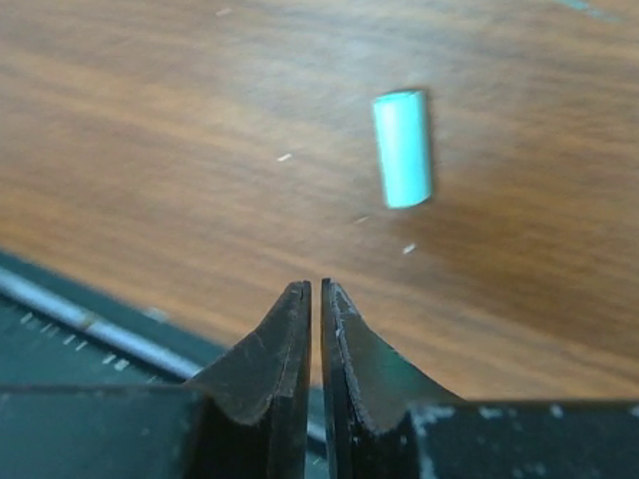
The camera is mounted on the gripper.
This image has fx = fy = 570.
Which has the lower depth value, the spot at pixel (183, 48) or the spot at pixel (45, 266)? Use a full sentence.
Answer: Between the spot at pixel (183, 48) and the spot at pixel (45, 266), the one more in the foreground is the spot at pixel (183, 48).
Who's closer to the camera, the spot at pixel (550, 221) or the spot at pixel (50, 16)? Use a full sentence.
Answer: Between the spot at pixel (550, 221) and the spot at pixel (50, 16), the one closer to the camera is the spot at pixel (550, 221).
Depth of the spot at pixel (418, 95) from the viewer? Use a full sentence.
Answer: The range from the camera to the spot at pixel (418, 95) is 15.1 centimetres.
Compared with the spot at pixel (241, 198), is the spot at pixel (414, 162) closer to the camera? (Y/N)
Answer: Y
Report the point-to-point distance between the spot at pixel (50, 16) and the spot at pixel (241, 198). Reply in plain English.
Answer: Straight-line distance, the spot at pixel (50, 16) to the spot at pixel (241, 198): 9.7 centimetres.
Estimate the real-world distance between the spot at pixel (414, 162) and the spot at pixel (418, 95). Use a full sentence.
Answer: Going straight from the spot at pixel (414, 162) to the spot at pixel (418, 95) covers 1.8 centimetres.
How far is the spot at pixel (550, 221) located from the spot at pixel (183, 48)? Use a full sentence.
Answer: The estimated distance from the spot at pixel (183, 48) to the spot at pixel (550, 221) is 12.5 centimetres.
